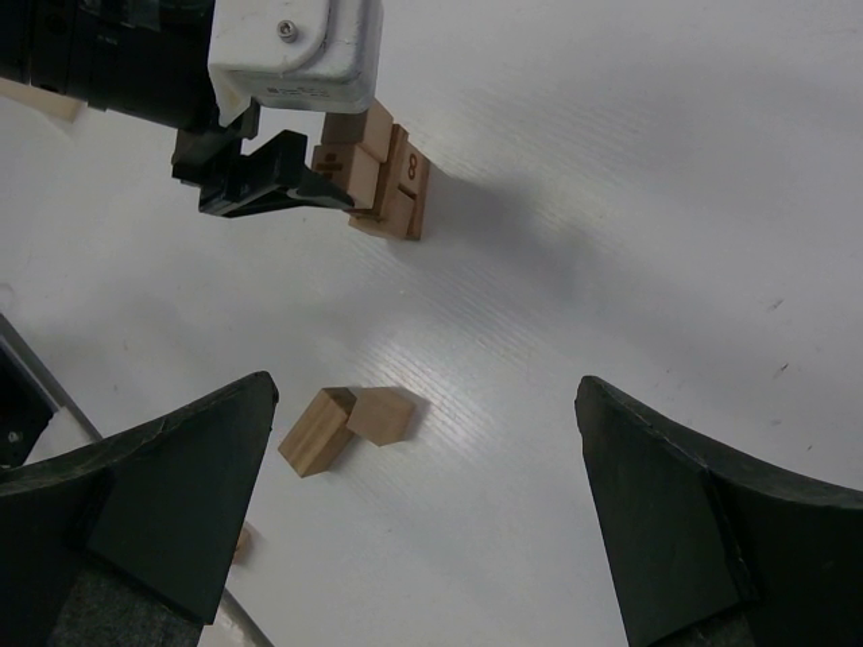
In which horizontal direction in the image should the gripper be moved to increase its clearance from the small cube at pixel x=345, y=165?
right

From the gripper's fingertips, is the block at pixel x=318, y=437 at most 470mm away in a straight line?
yes

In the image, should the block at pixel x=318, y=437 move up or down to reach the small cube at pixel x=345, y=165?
up

